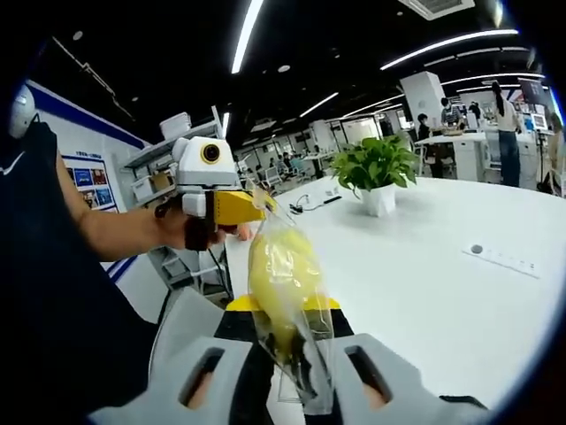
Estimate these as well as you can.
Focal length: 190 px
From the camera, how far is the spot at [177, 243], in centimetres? 24.8 centimetres
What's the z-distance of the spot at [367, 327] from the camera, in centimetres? 28.8 centimetres
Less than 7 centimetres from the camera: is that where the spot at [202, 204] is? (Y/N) N
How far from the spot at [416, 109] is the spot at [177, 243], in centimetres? 597.8 centimetres
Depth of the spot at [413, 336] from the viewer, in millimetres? 215 millimetres
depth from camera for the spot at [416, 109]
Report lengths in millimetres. 3737 millimetres
